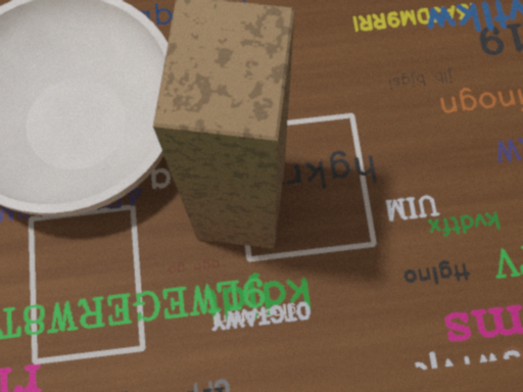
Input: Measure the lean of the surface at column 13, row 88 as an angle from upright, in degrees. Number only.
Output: 58
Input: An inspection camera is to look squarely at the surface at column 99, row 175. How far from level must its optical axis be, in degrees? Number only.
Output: 61
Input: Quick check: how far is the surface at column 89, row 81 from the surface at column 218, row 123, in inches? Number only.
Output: 6.3
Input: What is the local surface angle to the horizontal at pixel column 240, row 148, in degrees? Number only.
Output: 90
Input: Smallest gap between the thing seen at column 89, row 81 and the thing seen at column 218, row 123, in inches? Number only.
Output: 0.5
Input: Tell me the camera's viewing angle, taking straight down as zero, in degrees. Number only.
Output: 17
